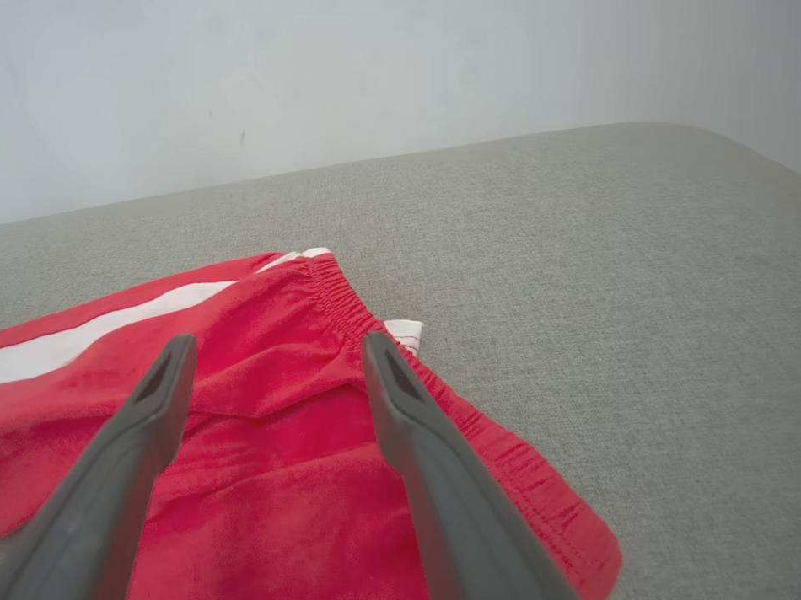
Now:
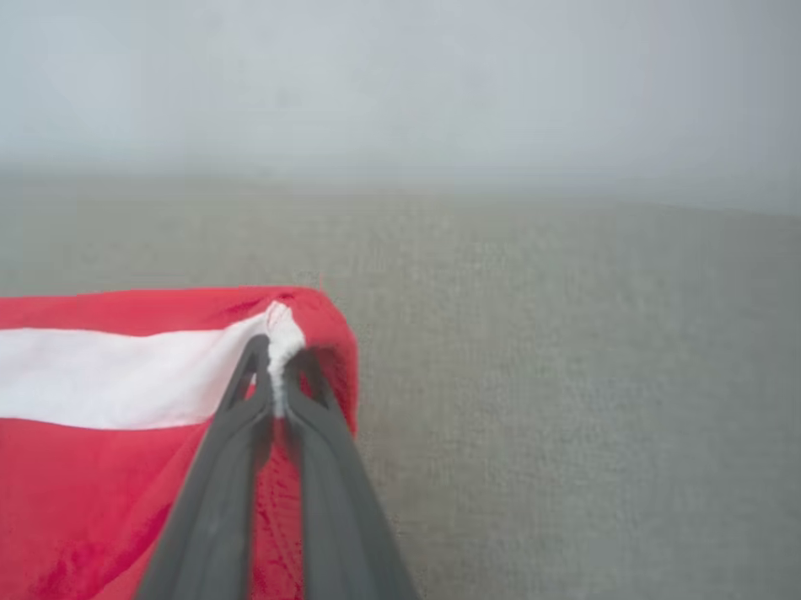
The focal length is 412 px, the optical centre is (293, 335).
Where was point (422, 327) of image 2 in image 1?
[353, 190]
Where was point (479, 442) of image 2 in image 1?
[402, 223]
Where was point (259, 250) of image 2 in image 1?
[229, 188]
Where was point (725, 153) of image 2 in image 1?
[558, 107]
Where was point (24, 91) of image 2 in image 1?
[38, 148]
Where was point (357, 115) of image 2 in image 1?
[292, 127]
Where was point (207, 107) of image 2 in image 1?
[182, 140]
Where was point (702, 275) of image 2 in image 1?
[543, 139]
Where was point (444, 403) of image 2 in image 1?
[374, 213]
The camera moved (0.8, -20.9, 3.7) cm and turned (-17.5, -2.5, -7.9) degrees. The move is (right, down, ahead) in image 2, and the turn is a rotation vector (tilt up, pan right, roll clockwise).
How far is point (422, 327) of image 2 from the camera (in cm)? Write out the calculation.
Match in image 1: (353, 190)
Lens distortion: small
With the camera's turn undone = (353, 190) rotated by (17.5, 2.5, 7.9) degrees = (417, 38)
Parallax in y = 38 - 327 = -289 px
Pixels from centre = 38 - 335 = -297 px
Depth = (focal length * move down - pixels from centre * move ahead) / parallax = (412 * (-20.9) - (-297) * 3.7) / (-289) = (-8610.8 - (-1098.9)) / (-289) = -7511.9 / (-289) = 26.0 cm
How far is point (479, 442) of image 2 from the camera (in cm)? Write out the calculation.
Match in image 1: (402, 223)
Lens distortion: small
With the camera's turn undone = (402, 223) rotated by (17.5, 2.5, 7.9) degrees = (465, 89)
Parallax in y = 89 - 442 = -353 px
Pixels from centre = 89 - 335 = -246 px
Depth = (focal length * move down - pixels from centre * move ahead) / parallax = (412 * (-20.9) - (-246) * 3.7) / (-353) = (-8610.8 - (-910.2)) / (-353) = -7700.6 / (-353) = 21.8 cm
